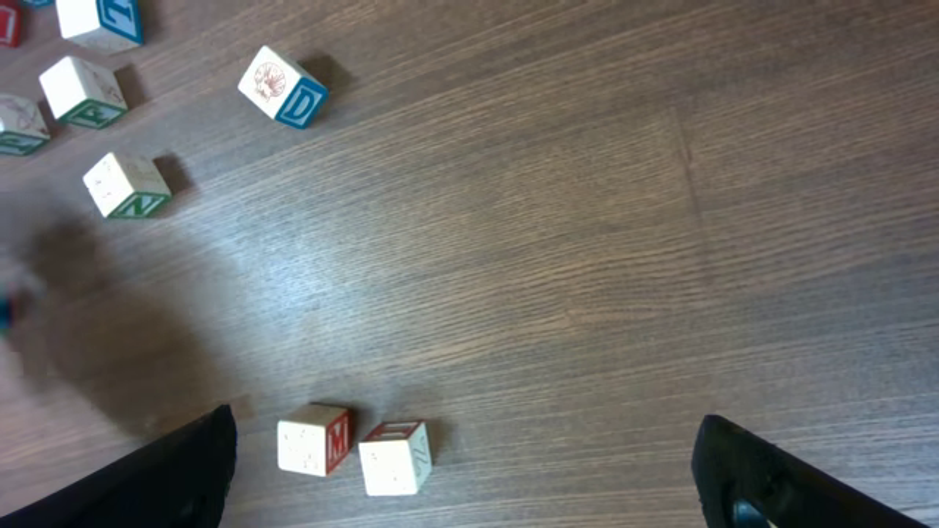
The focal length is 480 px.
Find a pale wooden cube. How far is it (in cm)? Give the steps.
Pixel: (282, 88)
Edges: (267, 113), (299, 65)
Size in pixels = √((299 − 267)² + (113 − 65)²) = 58 px
Physical size ≈ 3.2 cm
Depth = focal length × physical size / size in pixels = 480 × 3.2 / 58 = 26.5 cm
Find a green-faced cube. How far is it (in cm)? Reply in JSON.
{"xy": [79, 82], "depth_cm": 29.5}
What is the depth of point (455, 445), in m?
0.28
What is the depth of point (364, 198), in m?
0.29
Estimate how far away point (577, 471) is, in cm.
26.5
